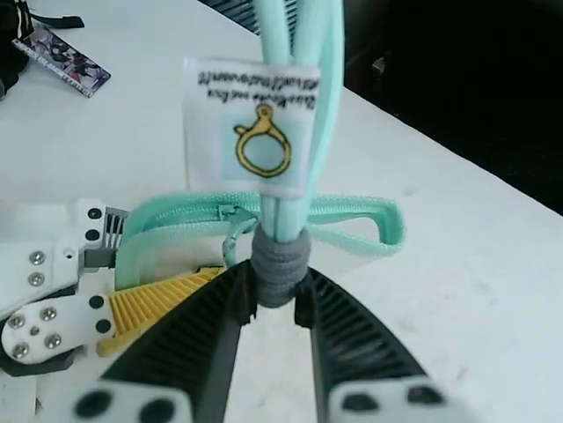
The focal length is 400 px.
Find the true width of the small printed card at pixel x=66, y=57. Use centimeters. 3.8 cm.
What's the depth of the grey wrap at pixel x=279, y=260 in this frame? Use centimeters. 12.1 cm.
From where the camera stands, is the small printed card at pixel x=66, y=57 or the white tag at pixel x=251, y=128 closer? The white tag.
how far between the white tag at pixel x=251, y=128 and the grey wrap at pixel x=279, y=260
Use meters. 0.045 m.
